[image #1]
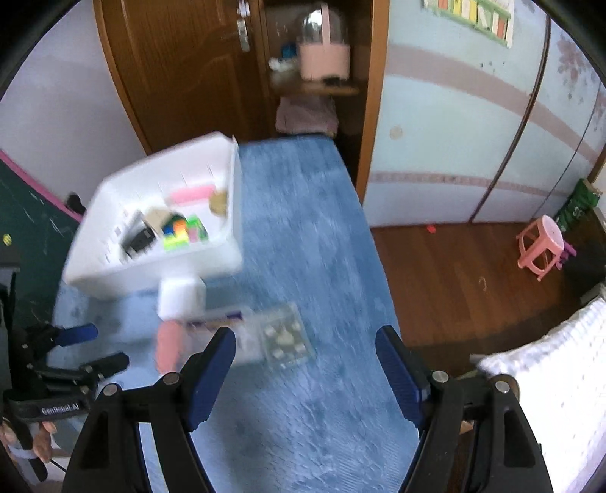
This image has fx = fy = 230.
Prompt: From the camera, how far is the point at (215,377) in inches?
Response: 3.1 inches

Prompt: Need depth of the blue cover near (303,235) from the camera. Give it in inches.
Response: 12.5 inches

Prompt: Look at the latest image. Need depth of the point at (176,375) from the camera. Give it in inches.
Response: 2.7 inches

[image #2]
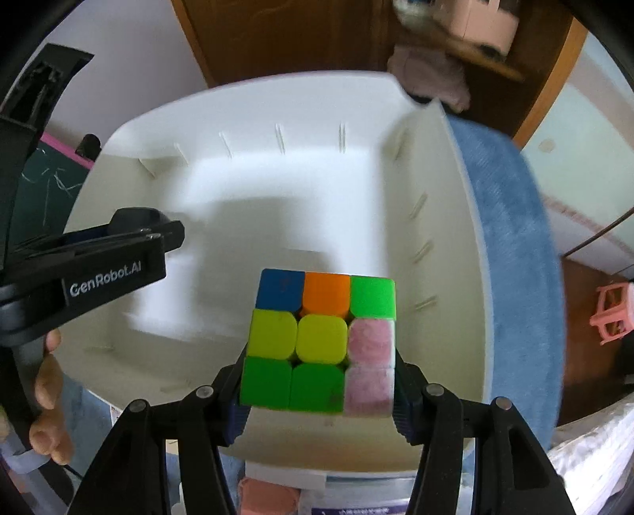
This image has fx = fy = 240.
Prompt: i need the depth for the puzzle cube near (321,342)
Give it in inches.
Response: 3.2 inches

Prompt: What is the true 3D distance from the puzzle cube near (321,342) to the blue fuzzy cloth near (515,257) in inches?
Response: 8.0 inches

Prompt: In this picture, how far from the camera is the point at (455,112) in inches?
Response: 22.8 inches

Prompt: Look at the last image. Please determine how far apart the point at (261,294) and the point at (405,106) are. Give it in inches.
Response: 7.1 inches

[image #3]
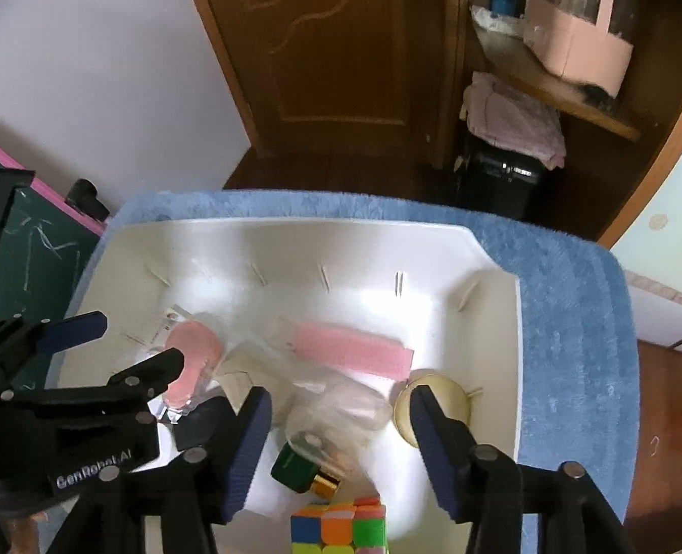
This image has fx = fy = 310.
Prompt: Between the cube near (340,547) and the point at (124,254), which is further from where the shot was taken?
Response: the point at (124,254)

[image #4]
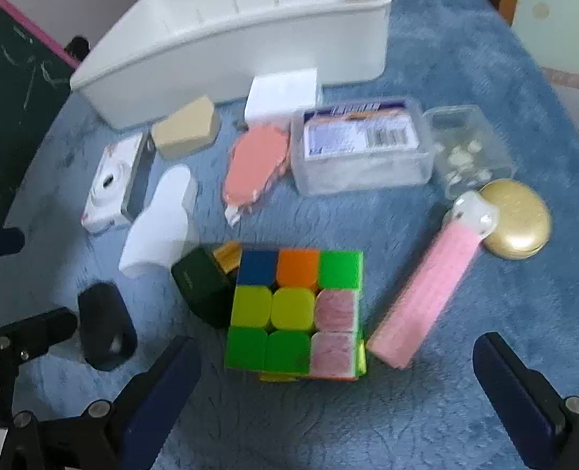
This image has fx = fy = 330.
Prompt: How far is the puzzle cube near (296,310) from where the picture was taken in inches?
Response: 5.0 inches

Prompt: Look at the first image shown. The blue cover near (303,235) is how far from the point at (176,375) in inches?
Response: 10.5 inches

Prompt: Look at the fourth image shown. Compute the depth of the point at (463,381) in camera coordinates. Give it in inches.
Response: 5.5 inches

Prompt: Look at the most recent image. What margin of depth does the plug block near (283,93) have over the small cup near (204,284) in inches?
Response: 2.6 inches

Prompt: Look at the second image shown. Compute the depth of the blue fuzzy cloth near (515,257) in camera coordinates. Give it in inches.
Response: 6.7 inches

